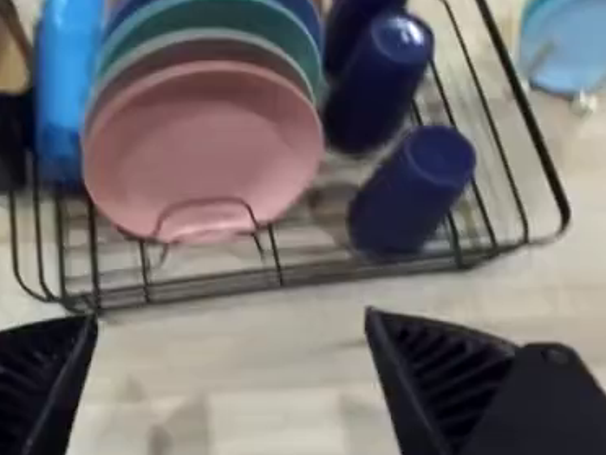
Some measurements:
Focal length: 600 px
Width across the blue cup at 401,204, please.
6.1 cm
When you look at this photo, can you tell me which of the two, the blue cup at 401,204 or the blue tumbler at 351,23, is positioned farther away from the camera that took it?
the blue tumbler
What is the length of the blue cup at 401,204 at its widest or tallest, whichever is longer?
12.2 cm
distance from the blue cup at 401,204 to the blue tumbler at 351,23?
18.2 cm
